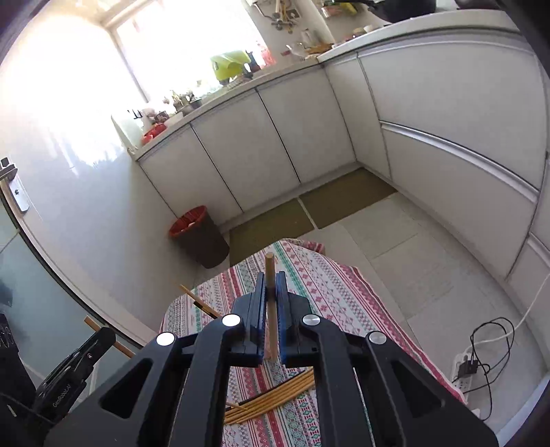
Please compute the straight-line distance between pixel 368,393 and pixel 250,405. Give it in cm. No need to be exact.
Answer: ~39 cm
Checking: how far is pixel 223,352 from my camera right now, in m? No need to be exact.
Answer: ~0.06 m
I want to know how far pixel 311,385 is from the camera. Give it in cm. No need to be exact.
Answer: ~30 cm
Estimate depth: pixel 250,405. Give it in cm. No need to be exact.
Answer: ~30 cm
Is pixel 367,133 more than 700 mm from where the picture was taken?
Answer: Yes
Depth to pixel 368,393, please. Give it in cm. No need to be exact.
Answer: ~5 cm
